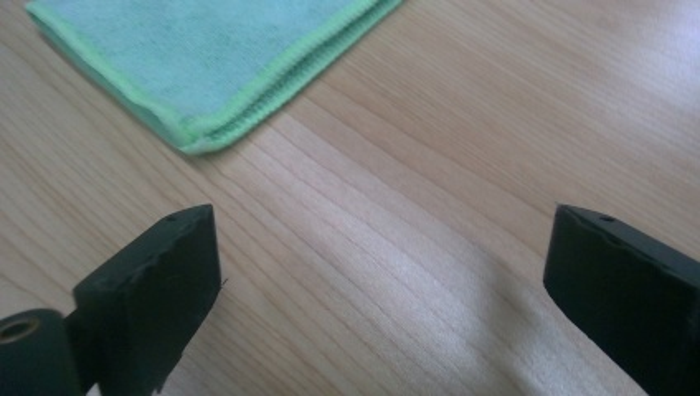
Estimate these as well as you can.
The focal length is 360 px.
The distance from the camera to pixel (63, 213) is 127 millimetres.
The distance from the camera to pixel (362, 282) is 114 millimetres.
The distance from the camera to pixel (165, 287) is 68 millimetres.
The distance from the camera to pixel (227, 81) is 148 millimetres.
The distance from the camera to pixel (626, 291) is 68 millimetres.
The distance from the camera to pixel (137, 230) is 124 millimetres.
